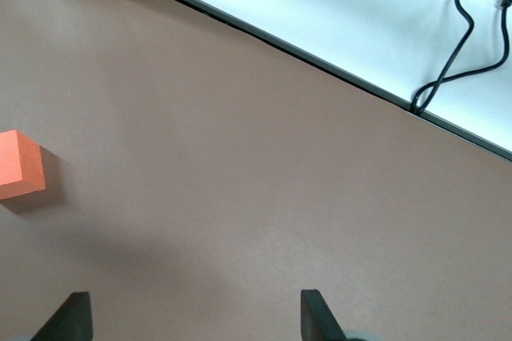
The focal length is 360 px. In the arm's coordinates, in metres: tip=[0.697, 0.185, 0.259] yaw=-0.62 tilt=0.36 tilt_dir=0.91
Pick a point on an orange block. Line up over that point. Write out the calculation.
Orange block: pixel (2, 163)
Going straight down, the gripper lands at: (206, 272)
Offset right in the image: about -0.220 m
Offset up in the image: about 0.121 m
Image right, in the arm's axes = (cos(yaw), sin(yaw)) = (cos(-0.62), sin(-0.62)) = (0.814, -0.581)
Image up, in the arm's axes = (-sin(yaw), cos(yaw)) = (0.581, 0.814)
Move = offset right * image right + offset up * image up = -0.220 * (0.814, -0.581) + 0.121 * (0.581, 0.814) = (-0.109, 0.226) m
Target = tip + move = (0.697, 0.185) + (-0.109, 0.226) = (0.588, 0.411) m
Distance to move = sqrt((-0.109)^2 + 0.226^2) = 0.251 m
Lined up before the move (within 0.02 m)? 0.251 >= 0.02, so no
